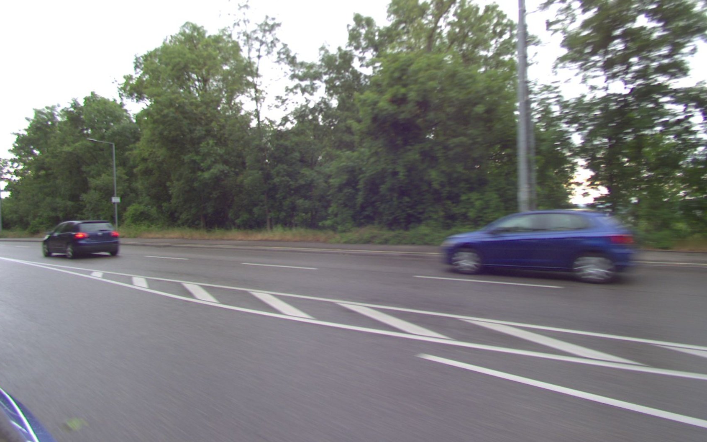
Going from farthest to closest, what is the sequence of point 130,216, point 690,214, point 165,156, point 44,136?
point 44,136 → point 130,216 → point 165,156 → point 690,214

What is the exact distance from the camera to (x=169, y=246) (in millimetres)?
22273

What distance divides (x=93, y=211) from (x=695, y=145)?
4461cm

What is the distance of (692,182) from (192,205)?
98.9ft

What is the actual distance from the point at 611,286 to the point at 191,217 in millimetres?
27598

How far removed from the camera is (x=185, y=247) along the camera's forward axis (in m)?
21.2

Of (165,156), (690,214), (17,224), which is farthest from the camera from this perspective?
(17,224)

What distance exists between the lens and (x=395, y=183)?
17.4 metres

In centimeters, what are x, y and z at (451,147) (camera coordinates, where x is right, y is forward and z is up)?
(394, 1670, 285)

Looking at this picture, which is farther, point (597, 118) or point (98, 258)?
point (98, 258)

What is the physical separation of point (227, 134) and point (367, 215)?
12619 millimetres

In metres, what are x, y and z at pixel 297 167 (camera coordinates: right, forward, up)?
(-3.11, 23.20, 2.91)

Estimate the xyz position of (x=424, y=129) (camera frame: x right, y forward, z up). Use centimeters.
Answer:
(302, 1766, 380)

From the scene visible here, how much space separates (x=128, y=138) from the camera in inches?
1650

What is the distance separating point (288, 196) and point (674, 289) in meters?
18.6

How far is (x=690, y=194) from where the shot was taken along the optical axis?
41.6ft

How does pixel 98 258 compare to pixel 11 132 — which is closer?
pixel 98 258

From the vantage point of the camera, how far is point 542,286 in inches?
317

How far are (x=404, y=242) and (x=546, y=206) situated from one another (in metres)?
5.79

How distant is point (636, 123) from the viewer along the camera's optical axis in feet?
42.0

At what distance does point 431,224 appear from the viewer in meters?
17.2

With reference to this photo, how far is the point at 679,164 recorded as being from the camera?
1261cm

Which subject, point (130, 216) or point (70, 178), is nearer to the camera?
point (130, 216)
